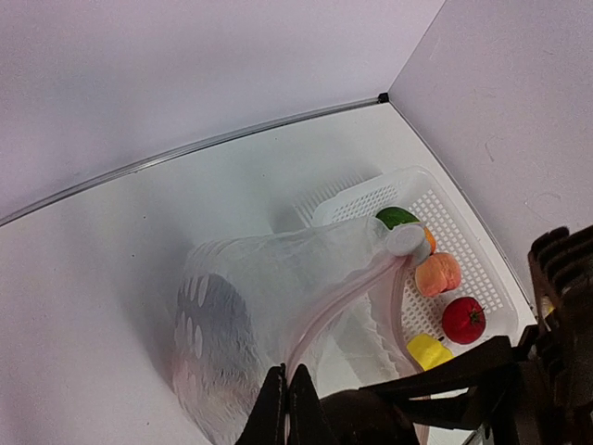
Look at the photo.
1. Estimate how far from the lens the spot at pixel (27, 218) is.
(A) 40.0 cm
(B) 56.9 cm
A
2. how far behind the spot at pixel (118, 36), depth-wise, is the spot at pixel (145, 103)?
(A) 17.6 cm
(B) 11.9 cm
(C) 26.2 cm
B
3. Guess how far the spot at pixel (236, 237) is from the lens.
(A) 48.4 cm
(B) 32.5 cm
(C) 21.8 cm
A
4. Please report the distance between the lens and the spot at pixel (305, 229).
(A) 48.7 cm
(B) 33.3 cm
A
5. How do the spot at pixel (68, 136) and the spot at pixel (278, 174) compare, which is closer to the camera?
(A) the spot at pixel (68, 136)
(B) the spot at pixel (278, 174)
A
